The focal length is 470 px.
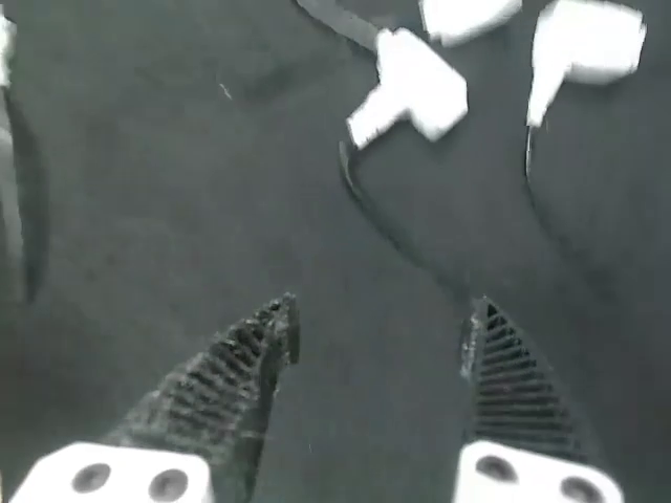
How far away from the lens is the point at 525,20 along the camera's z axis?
0.282 m

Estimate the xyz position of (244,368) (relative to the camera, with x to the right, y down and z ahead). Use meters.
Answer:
(-0.018, 0.026, 0.100)

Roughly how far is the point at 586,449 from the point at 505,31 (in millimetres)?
264

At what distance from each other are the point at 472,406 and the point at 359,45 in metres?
0.237

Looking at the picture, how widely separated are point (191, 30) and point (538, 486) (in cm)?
27.9

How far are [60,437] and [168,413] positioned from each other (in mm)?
233

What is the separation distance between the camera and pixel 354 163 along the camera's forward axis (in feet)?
0.913

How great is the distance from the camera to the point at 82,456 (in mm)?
75

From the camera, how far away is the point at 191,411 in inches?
3.48

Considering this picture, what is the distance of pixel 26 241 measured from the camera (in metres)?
0.268

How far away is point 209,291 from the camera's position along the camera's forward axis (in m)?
0.274

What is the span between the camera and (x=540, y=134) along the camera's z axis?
28.2cm

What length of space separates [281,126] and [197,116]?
4.8 centimetres

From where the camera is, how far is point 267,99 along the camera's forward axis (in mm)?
275

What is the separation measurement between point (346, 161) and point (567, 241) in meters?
0.139

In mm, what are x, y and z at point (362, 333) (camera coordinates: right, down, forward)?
(19, 52, 277)

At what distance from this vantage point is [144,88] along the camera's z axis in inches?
10.69

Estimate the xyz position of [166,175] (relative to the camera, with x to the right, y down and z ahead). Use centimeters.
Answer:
(-9.3, -3.9, 27.2)
